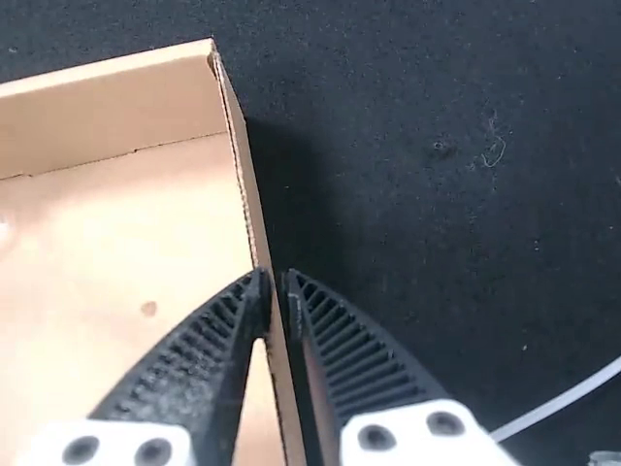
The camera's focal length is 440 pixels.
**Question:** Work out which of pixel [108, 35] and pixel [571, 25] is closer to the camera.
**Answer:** pixel [571, 25]

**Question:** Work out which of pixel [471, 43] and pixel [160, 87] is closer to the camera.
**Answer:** pixel [160, 87]

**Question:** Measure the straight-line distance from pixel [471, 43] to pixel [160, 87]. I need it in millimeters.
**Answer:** 128

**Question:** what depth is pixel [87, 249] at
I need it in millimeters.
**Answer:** 185

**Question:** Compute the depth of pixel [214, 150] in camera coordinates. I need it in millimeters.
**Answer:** 189

